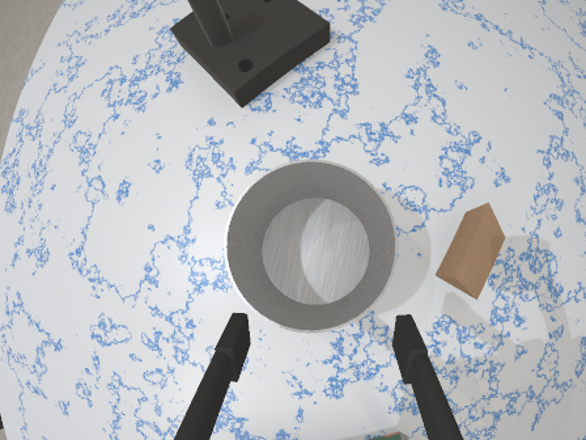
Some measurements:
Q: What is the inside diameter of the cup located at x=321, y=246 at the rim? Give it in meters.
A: 0.079 metres
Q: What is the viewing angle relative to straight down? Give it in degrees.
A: 10°
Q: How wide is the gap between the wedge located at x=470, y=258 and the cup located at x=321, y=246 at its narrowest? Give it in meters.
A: 0.046 metres
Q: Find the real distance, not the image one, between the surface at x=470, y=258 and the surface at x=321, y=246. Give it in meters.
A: 0.098 metres
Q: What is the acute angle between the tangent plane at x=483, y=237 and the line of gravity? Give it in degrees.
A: 47°
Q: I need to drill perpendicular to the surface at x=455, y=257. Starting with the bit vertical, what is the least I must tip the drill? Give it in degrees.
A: 90°
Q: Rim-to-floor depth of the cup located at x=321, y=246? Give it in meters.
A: 0.066 metres
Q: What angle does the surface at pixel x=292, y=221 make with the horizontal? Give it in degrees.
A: 0°
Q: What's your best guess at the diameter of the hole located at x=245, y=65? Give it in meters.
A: 0.013 metres
